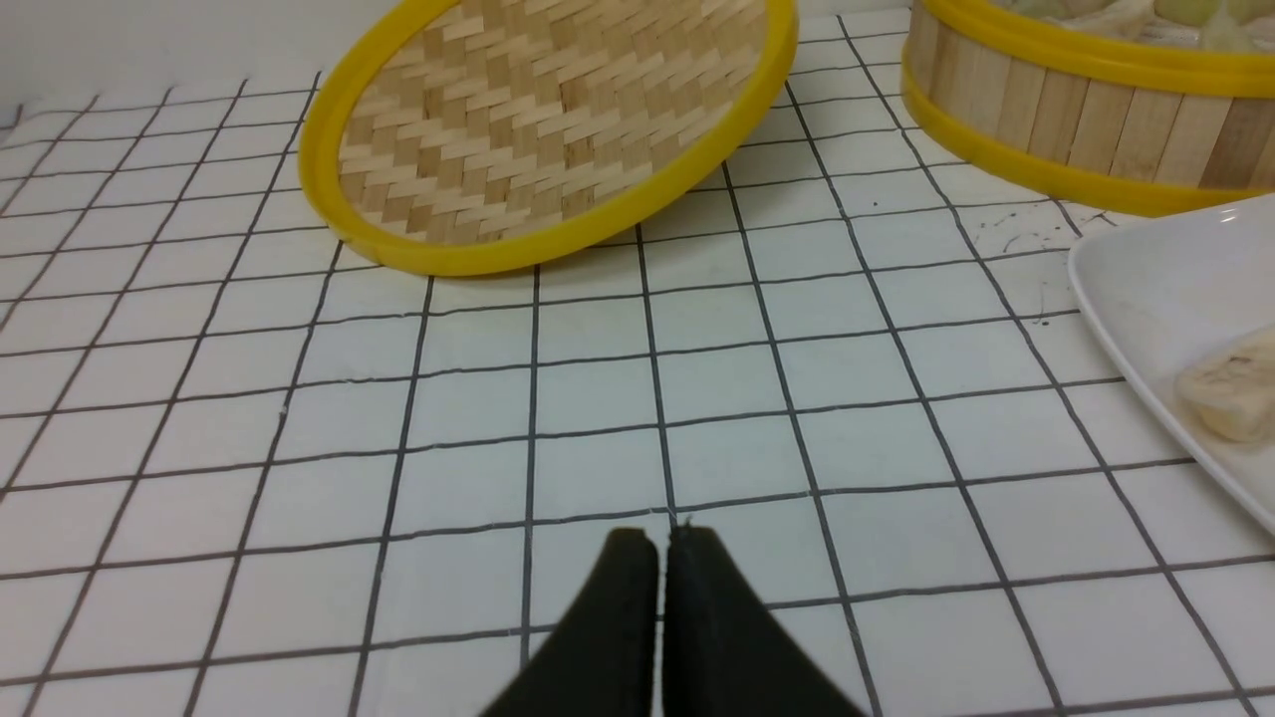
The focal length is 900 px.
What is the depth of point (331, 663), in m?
0.264
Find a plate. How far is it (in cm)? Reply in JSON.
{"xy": [1170, 277], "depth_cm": 35.1}
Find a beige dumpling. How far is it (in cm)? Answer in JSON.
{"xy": [1228, 381], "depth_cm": 28.7}
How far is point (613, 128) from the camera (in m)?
0.446
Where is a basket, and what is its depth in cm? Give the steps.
Location: (1122, 125)
Endpoints: (1073, 199), (1104, 39)
Span in the image = √((1104 − 1073)² + (199 − 39)²) = 163 px
Physical span ≈ 7.1 cm
Distance from the camera = focal length × physical span / span in the image = 900 × 7.1 / 163 = 39.2 cm
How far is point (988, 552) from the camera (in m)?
0.277
